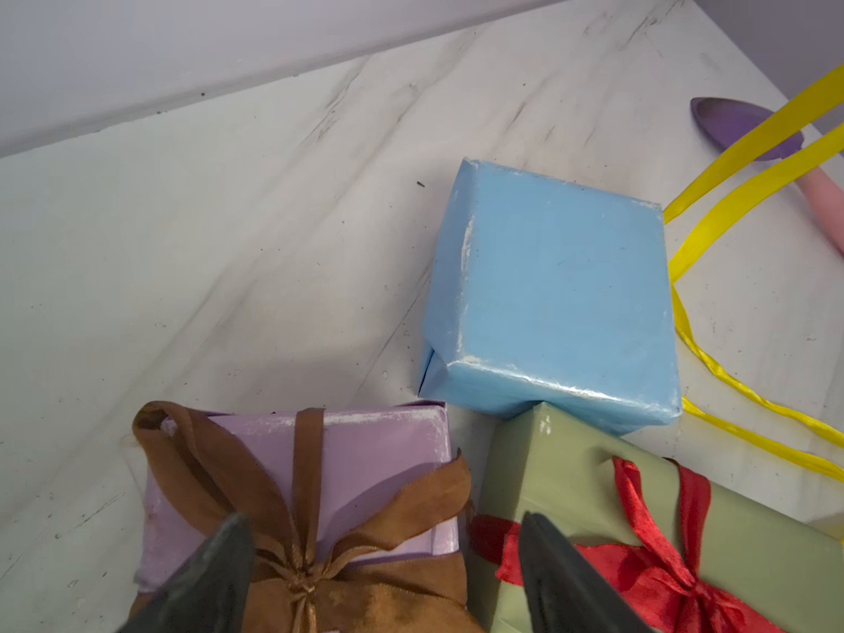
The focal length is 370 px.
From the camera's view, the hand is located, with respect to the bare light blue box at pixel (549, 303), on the left.
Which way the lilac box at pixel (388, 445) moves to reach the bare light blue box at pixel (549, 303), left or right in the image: right.
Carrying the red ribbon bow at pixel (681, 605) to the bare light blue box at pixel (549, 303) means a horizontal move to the left in the frame.
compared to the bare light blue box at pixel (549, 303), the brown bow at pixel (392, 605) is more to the left in this shot.
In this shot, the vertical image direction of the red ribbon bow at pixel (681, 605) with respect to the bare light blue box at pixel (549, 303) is down.
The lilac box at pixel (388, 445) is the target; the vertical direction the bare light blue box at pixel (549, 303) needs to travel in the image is down.
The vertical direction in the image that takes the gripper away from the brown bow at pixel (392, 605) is up.
